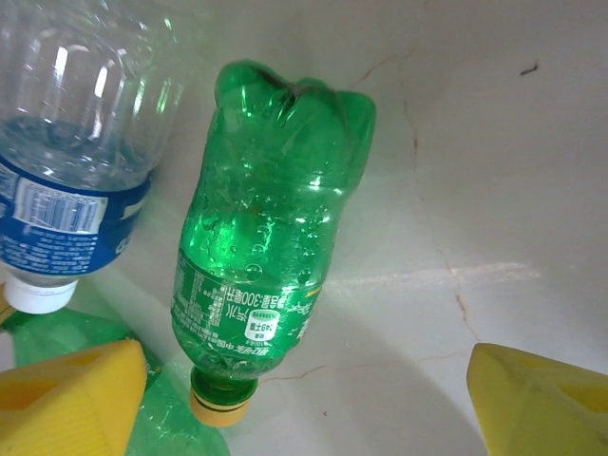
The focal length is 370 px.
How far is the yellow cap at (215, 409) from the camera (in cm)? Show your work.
Actual span ≈ 2.6 cm
Opposite edges: (190, 405), (244, 415)
Span in the image = √((244 − 190)² + (415 − 405)²) = 55 px
Distance = focal length × actual span ÷ span in the image = 370 × 2.6 ÷ 55 = 17.5 cm
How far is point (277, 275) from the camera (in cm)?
12.6
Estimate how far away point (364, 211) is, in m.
0.166
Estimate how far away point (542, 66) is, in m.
0.132
